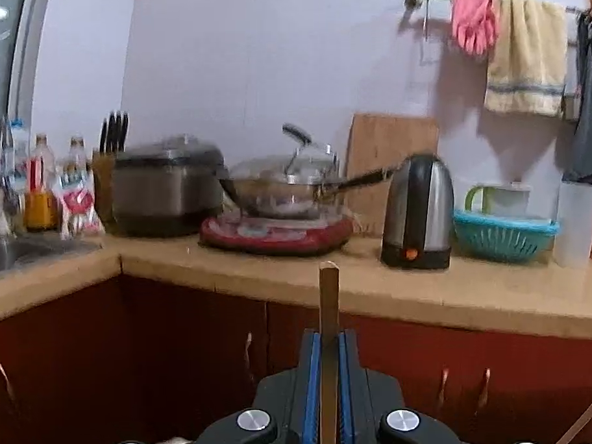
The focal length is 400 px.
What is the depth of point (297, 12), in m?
1.148
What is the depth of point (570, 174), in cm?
92.9
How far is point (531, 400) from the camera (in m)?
0.614
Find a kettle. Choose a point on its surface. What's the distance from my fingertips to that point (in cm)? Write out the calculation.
Where the fingertips would meet: at (329, 349), depth: about 13.1 cm
Kettle: at (417, 224), depth: about 75.4 cm
Forward = object depth - fingertip depth = 75.4 - 13.1 = 62.3 cm
Right of the fingertips: about 16.7 cm
Down from the fingertips: about -7.2 cm
Distance = sqrt(forward^2 + right^2 + down^2) = sqrt(62.3^2 + 16.7^2 + (-7.2)^2) = 64.9 cm
